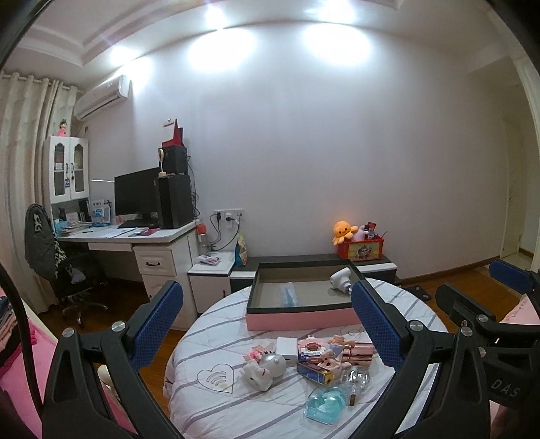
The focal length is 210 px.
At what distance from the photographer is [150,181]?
1.437 m

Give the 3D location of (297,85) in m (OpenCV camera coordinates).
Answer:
(0.251, -1.074, 1.366)

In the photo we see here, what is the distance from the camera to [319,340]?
1.032 feet

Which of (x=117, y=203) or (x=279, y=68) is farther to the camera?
(x=117, y=203)

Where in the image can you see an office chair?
(68,270)

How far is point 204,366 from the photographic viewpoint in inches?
10.95

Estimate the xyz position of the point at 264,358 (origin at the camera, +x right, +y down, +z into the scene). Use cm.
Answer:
(-0.1, 20.6, 26.8)

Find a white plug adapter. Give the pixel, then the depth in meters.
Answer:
(341, 279), 0.489 meters

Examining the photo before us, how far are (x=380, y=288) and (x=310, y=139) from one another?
4.100ft

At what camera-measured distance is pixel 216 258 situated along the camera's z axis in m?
1.447

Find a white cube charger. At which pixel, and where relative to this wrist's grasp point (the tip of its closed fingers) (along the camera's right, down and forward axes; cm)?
(287, 347), offset (3.8, 17.9, 17.6)

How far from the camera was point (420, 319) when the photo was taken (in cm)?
31.6

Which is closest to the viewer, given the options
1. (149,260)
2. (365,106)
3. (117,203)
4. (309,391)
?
(309,391)

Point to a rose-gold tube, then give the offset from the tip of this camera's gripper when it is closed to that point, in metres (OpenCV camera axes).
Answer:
(359, 351), offset (0.146, 0.165, 0.121)

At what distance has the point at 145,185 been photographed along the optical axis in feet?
4.746

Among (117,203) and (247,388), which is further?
(117,203)

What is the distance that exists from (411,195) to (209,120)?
1783 mm

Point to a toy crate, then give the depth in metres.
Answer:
(363, 248), 1.350 metres

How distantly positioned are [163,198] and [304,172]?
1.018 meters

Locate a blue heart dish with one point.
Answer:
(325, 403)

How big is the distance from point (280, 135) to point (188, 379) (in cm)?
152.2

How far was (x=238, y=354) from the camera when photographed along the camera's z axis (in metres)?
0.313

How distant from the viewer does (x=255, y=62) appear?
4.425 ft
